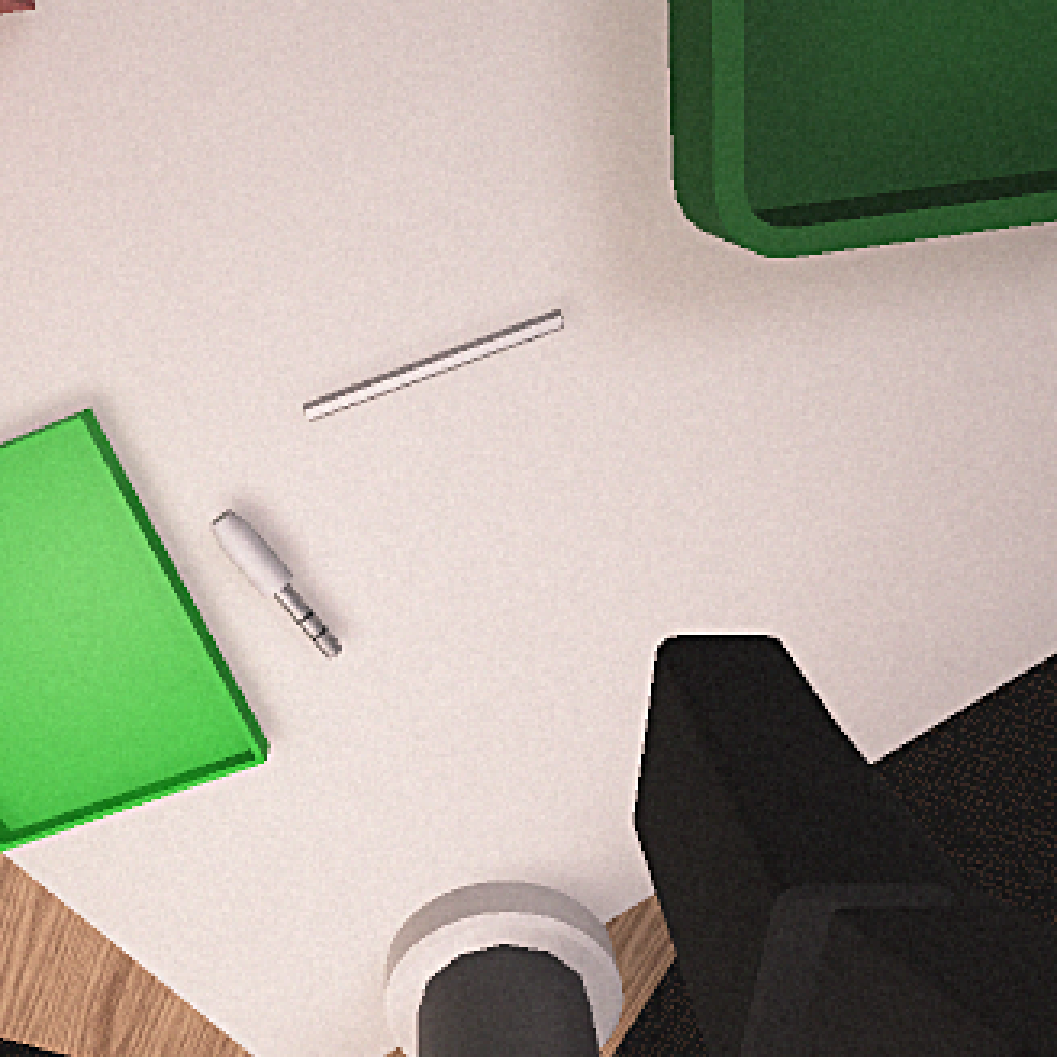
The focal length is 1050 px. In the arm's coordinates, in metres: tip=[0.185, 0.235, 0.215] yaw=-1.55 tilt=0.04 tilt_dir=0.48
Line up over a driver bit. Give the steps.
Driver bit: pixel (433, 365)
Going straight down, the gripper lands at: (364, 298)
Error right in the picture ~ 0.021 m
Error up in the picture ~ -0.018 m
Picture right, in the arm's axes = (cos(yaw), sin(yaw)) = (cos(-1.55), sin(-1.55)) = (0.021, -1.000)
Picture up, in the arm's axes = (-sin(yaw), cos(yaw)) = (1.000, 0.021)
Move = error right * picture right + error up * picture up = 0.021 * (0.021, -1.000) + (-0.018) * (1.000, 0.021) = (-0.018, -0.021) m
Goal = tip + move = (0.185, 0.235) + (-0.018, -0.021) = (0.167, 0.214) m
Distance to move = sqrt((-0.018)**2 + (-0.021)**2) = 0.028 m
Already lined up (within 0.02 m)? 0.028 >= 0.02, so no
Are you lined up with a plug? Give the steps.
Plug: pixel (269, 575)
Going straight down, the gripper lands at: (364, 298)
Error right in the picture ~ -0.030 m
Error up in the picture ~ -0.082 m
Picture right, in the arm's axes = (cos(yaw), sin(yaw)) = (cos(-1.55), sin(-1.55)) = (0.021, -1.000)
Picture up, in the arm's axes = (-sin(yaw), cos(yaw)) = (1.000, 0.021)
Move = error right * picture right + error up * picture up = -0.030 * (0.021, -1.000) + (-0.082) * (1.000, 0.021) = (-0.083, 0.028) m
Goal = tip + move = (0.185, 0.235) + (-0.083, 0.028) = (0.102, 0.263) m
Distance to move = sqrt((-0.083)**2 + 0.028**2) = 0.088 m
Lined up (within 0.02 m)? 0.088 >= 0.02, so no
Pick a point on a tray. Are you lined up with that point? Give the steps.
Tray: pixel (33, 633)
Going straight down, the gripper lands at: (364, 298)
Error right in the picture ~ -0.108 m
Error up in the picture ~ -0.108 m
Picture right, in the arm's axes = (cos(yaw), sin(yaw)) = (cos(-1.55), sin(-1.55)) = (0.021, -1.000)
Picture up, in the arm's axes = (-sin(yaw), cos(yaw)) = (1.000, 0.021)
Move = error right * picture right + error up * picture up = -0.108 * (0.021, -1.000) + (-0.108) * (1.000, 0.021) = (-0.110, 0.106) m
Goal = tip + move = (0.185, 0.235) + (-0.110, 0.106) = (0.075, 0.341) m
Distance to move = sqrt((-0.110)**2 + 0.106**2) = 0.153 m
Lined up (within 0.02 m)? 0.153 >= 0.02, so no
